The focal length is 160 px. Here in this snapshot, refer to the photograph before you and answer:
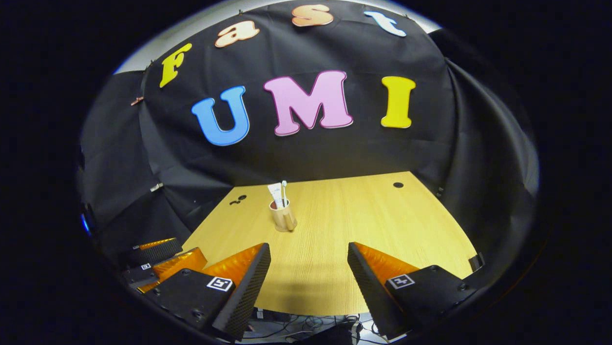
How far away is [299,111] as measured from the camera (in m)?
0.638

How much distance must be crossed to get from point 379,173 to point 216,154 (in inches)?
36.27

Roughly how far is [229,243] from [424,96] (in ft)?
3.847

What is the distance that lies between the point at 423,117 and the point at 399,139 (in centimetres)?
20.3

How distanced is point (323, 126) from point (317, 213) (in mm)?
426

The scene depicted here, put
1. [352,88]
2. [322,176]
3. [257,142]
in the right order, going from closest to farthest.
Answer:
[352,88] → [257,142] → [322,176]

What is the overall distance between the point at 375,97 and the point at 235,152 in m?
0.763

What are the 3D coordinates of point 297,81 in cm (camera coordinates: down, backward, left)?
(-43.5, -55.9, 3.6)

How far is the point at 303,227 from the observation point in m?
0.555

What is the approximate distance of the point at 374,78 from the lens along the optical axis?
0.528 meters

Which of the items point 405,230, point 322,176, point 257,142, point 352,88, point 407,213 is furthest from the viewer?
point 322,176

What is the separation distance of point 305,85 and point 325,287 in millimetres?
803

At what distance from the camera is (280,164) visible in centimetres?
81.5

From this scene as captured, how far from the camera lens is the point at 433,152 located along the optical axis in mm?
679

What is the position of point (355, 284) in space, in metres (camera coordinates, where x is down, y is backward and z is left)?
(0.323, -0.289, -0.127)

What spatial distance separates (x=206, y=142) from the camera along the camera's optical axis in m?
0.732

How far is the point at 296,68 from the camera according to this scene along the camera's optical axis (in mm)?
522

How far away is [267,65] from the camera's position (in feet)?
1.665

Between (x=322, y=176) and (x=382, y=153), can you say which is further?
(x=322, y=176)

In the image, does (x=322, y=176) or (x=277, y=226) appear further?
(x=322, y=176)

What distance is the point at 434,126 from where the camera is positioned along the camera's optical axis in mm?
598

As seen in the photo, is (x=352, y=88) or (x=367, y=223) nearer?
(x=367, y=223)

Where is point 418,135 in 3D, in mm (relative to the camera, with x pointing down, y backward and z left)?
(-226, -647, -592)
